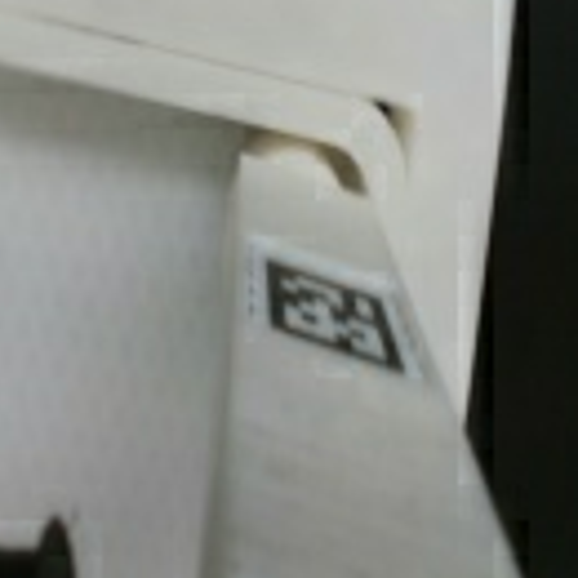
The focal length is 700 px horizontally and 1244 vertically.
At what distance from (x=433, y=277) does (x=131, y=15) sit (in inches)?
3.08

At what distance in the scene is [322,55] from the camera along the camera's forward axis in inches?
6.25

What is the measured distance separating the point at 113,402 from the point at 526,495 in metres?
0.121

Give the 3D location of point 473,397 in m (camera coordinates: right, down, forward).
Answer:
(0.053, 0.018, 0.204)

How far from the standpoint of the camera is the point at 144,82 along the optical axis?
0.158 m

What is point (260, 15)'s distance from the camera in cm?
15.6

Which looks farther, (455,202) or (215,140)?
(215,140)

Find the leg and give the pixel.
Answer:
(362, 451)

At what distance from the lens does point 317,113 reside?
0.161 m

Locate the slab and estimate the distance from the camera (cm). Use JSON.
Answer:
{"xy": [6, 406], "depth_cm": 19.3}

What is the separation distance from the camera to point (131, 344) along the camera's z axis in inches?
7.60

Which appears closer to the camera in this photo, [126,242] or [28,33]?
[28,33]

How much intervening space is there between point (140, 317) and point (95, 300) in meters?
0.012

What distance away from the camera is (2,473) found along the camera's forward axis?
19.6cm

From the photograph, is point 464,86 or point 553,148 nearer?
point 464,86

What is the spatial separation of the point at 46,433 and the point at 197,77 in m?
0.077

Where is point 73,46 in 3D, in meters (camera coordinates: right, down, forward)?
(-0.048, -0.030, 0.155)

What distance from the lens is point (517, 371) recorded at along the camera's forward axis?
203 mm

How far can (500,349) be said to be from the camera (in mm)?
202
